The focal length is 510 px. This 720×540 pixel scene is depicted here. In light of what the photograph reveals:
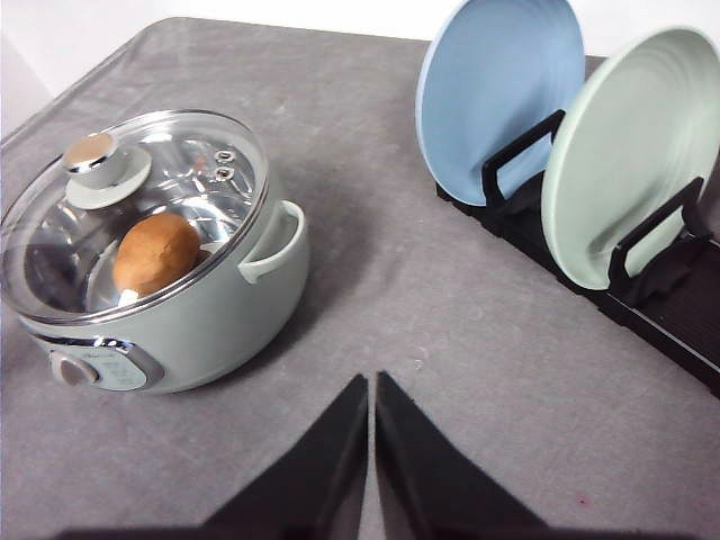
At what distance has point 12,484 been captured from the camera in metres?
0.444

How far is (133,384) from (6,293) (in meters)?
0.122

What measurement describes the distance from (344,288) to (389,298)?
0.160 ft

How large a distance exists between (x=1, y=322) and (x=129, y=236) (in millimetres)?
241

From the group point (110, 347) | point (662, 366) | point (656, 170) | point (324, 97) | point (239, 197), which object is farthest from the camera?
point (324, 97)

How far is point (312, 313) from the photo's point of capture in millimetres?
496

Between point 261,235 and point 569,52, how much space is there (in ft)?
1.126

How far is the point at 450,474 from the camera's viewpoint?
0.079 meters

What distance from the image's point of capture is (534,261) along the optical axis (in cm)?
48.6

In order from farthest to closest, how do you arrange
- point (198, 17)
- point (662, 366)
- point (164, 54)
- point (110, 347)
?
point (198, 17), point (164, 54), point (662, 366), point (110, 347)

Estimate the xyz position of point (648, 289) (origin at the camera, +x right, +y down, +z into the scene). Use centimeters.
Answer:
(23.1, 1.8, 42.4)

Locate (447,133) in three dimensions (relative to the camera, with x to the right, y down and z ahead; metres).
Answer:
(0.071, -0.124, 0.468)

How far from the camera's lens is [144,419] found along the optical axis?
1.505 ft

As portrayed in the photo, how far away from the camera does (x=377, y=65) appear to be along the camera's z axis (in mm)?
748

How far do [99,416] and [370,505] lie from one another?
0.268m

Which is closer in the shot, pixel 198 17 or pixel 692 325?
pixel 692 325

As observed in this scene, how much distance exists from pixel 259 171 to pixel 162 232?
0.108m

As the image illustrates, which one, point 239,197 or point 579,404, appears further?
point 239,197

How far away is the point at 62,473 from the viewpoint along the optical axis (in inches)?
17.38

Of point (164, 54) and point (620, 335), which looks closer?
point (620, 335)

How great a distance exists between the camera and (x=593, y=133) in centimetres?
36.9

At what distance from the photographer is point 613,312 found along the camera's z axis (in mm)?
429

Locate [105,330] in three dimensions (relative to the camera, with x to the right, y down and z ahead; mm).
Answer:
(-191, 44, 369)
